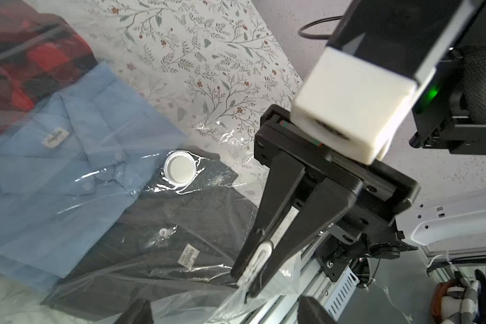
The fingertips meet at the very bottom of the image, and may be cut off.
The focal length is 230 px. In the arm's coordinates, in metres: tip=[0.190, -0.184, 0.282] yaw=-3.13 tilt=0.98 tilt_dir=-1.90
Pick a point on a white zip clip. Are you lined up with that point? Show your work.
White zip clip: pixel (261, 255)
Going straight down, the gripper lands at: (141, 298)
Error right in the picture ≈ 0.033 m
Error up in the picture ≈ 0.025 m
Picture right, in the arm's axes = (cos(yaw), sin(yaw)) = (cos(-3.13), sin(-3.13)) = (-1.000, -0.012)
Picture up, in the arm's axes = (-sin(yaw), cos(yaw)) = (0.012, -1.000)
Move = error right · picture right + error up · picture up = 0.033 · (-1.000, -0.012) + 0.025 · (0.012, -1.000) = (-0.033, -0.025) m
Target = tip + move = (0.190, -0.184) + (-0.033, -0.025) = (0.157, -0.209) m
Length of the move = √((-0.033)² + (-0.025)²) = 0.041 m
Lined up (within 0.02 m)? 0.041 ≥ 0.02, so no
